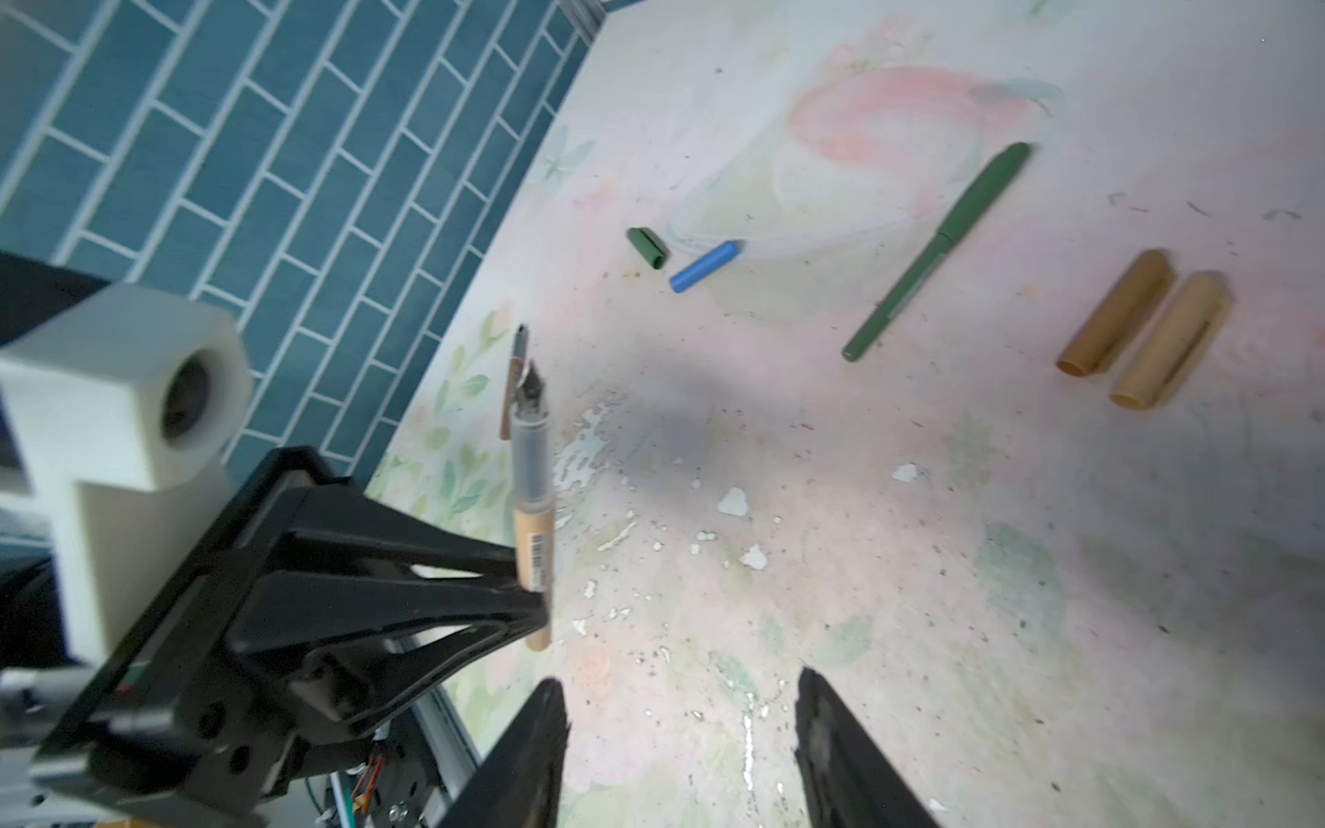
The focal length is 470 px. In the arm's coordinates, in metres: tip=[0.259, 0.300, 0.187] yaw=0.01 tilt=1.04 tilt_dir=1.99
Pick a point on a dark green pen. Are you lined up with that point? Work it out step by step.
Dark green pen: at (1000, 170)
Where the gripper would land if it went straight down: (875, 683)
Gap right in the picture: about 0.115 m
Gap up in the picture: about 0.238 m
Picture right, in the arm's axes = (cos(yaw), sin(yaw)) = (cos(0.01), sin(0.01)) = (1.000, 0.010)
Picture up, in the arm's axes = (-sin(yaw), cos(yaw)) = (-0.010, 1.000)
Move = gap right * picture right + gap up * picture up = 0.115 * (1.000, 0.010) + 0.238 * (-0.010, 1.000) = (0.113, 0.239) m
Goal = tip + move = (0.259, 0.300) + (0.113, 0.239) = (0.372, 0.539) m
Distance to move = sqrt(0.113^2 + 0.239^2) = 0.264 m
Lined up (within 0.02 m)? 0.264 >= 0.02, so no
